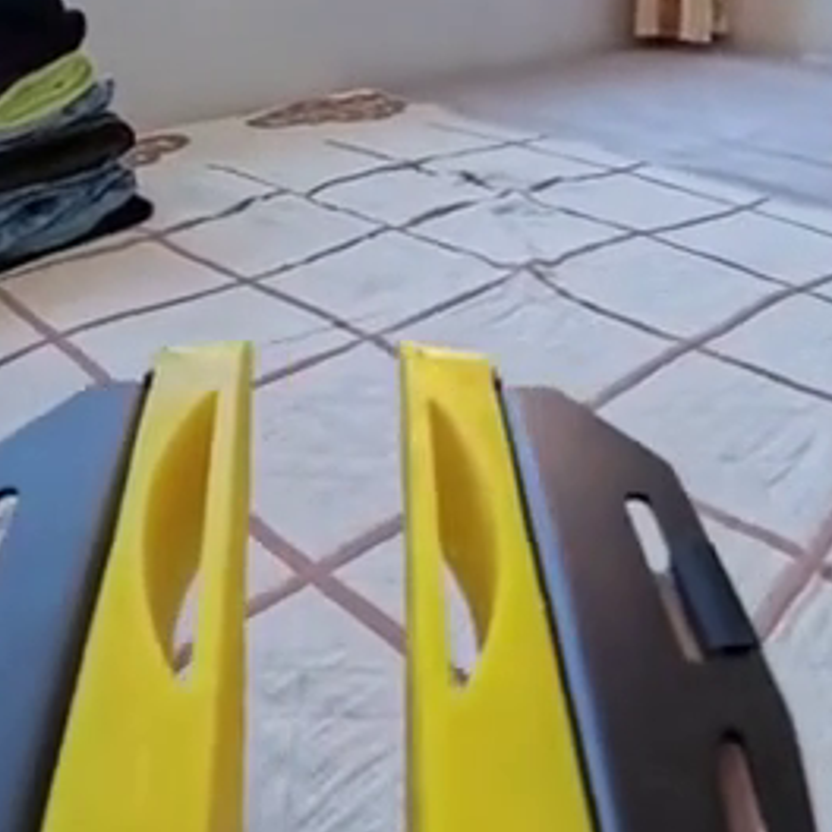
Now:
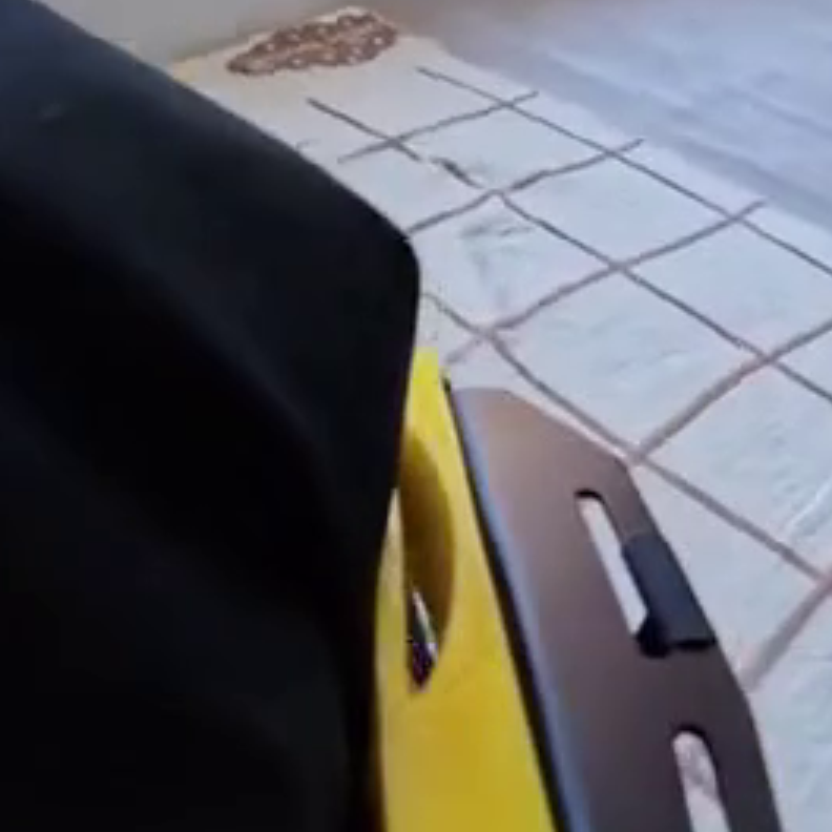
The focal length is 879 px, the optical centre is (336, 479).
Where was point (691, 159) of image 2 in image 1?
[696, 175]
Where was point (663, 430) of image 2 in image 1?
[713, 330]
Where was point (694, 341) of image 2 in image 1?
[728, 278]
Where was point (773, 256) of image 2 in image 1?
[789, 230]
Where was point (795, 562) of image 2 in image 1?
out of view
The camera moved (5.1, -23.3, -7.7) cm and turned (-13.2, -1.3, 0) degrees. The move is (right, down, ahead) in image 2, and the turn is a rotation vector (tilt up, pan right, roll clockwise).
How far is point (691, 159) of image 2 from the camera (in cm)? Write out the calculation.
In image 1: (696, 175)
Lens distortion: too large to triangulate
Depth ≈ 102.7 cm
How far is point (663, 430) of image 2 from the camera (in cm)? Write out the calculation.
In image 1: (713, 330)
Lens distortion: too large to triangulate
Depth ≈ 71.0 cm
